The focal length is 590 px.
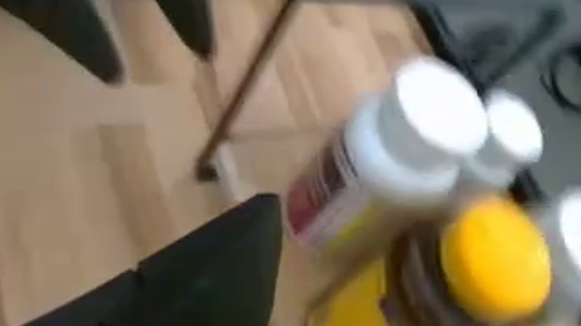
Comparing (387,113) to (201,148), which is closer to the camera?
(387,113)

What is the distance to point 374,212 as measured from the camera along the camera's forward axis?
0.980 feet

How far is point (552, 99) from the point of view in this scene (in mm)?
1917

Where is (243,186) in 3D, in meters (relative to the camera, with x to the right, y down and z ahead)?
(-0.026, 0.013, 0.364)

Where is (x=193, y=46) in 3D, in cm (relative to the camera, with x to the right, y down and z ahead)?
(-3.8, -4.7, 24.4)

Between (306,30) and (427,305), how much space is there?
1.070 feet

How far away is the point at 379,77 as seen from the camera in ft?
1.705

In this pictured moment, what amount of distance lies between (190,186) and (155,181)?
0.071ft

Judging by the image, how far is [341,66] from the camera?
509 millimetres

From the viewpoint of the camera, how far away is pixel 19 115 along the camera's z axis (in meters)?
0.385

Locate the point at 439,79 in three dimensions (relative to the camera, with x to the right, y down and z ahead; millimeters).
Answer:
(73, -41, 280)

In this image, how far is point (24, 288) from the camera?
1.118 feet

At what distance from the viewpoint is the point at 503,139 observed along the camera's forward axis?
0.335 m

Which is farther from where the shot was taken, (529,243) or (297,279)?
(297,279)

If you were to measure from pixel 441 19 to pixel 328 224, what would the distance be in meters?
0.334

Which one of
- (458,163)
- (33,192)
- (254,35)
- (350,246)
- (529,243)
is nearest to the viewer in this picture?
(529,243)

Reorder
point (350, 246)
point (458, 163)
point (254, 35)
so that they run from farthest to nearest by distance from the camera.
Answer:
point (254, 35)
point (350, 246)
point (458, 163)

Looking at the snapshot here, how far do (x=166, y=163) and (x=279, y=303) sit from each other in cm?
12.7

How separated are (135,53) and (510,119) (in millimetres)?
265

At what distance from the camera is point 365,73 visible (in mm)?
515

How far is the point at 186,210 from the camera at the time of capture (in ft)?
1.294

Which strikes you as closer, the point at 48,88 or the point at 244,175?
the point at 244,175

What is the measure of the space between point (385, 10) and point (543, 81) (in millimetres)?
1605
